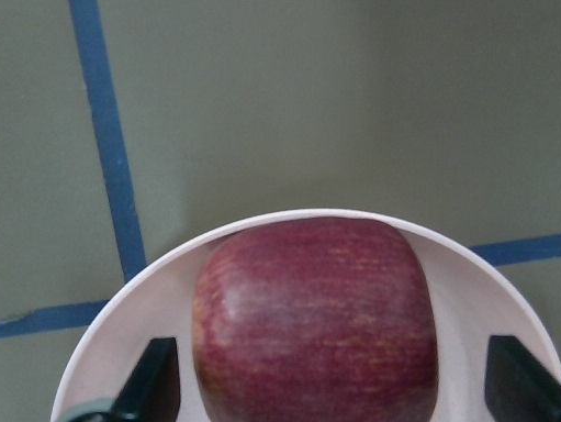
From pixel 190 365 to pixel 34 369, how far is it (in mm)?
65

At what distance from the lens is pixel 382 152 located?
198mm

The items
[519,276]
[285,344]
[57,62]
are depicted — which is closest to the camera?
[285,344]

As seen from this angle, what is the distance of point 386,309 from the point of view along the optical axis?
132mm

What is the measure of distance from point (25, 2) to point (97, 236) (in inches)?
3.39

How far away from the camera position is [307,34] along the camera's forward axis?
0.189 metres

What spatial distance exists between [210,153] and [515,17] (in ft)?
0.409

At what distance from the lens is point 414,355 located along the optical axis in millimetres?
130

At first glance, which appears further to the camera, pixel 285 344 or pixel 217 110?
pixel 217 110

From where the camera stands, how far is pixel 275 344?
0.437 feet

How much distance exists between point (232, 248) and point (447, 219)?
96 millimetres

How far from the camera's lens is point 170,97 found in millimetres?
191

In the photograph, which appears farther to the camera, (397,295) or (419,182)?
(419,182)

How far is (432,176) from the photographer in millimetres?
200

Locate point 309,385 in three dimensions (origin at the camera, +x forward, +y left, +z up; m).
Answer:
(0.131, -0.007, -0.045)

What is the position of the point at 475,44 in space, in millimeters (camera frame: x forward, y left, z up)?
(192, -73, 62)

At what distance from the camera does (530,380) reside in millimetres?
116

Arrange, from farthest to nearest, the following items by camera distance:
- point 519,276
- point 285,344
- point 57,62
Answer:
1. point 519,276
2. point 57,62
3. point 285,344

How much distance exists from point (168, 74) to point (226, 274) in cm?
8.5

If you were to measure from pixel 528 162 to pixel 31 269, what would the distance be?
0.653ft

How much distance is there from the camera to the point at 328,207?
0.200 meters

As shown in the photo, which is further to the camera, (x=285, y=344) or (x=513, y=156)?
(x=513, y=156)

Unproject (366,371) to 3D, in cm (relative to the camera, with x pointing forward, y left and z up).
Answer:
(12.8, -2.2, -4.1)
